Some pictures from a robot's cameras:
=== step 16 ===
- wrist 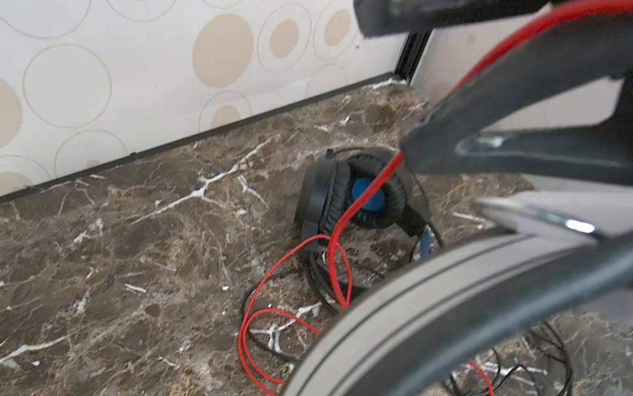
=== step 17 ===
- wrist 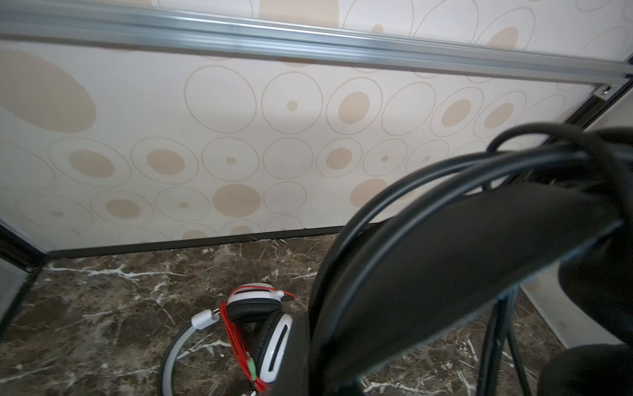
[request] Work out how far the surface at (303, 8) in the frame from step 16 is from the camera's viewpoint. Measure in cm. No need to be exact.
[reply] 66
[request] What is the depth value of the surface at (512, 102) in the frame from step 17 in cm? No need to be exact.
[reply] 45
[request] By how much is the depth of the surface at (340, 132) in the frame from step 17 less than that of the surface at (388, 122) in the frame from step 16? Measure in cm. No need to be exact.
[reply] 31
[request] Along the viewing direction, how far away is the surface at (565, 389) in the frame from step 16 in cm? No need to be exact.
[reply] 45
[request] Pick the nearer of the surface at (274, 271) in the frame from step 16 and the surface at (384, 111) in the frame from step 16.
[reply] surface at (274, 271) in the frame from step 16
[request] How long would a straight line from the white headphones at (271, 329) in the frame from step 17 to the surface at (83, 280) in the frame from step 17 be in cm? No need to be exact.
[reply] 41
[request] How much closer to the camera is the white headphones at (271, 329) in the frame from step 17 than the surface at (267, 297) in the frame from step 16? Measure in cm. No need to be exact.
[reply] 11
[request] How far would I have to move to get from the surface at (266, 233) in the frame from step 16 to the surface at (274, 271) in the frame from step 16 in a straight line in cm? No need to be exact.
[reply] 6
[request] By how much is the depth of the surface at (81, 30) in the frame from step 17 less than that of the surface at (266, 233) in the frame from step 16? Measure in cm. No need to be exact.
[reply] 29
